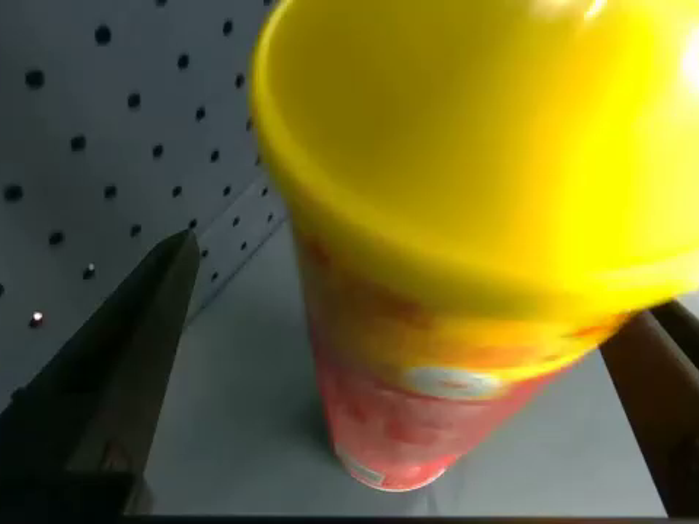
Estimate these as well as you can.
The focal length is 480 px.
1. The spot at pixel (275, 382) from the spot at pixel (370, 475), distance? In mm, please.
77 mm.
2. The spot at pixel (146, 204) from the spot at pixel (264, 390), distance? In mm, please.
111 mm.
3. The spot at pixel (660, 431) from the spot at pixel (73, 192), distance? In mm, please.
185 mm.
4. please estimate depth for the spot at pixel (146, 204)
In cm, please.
20.2 cm.
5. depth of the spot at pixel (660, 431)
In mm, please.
89 mm.
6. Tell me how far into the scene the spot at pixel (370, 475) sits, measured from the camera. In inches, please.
7.7 in.
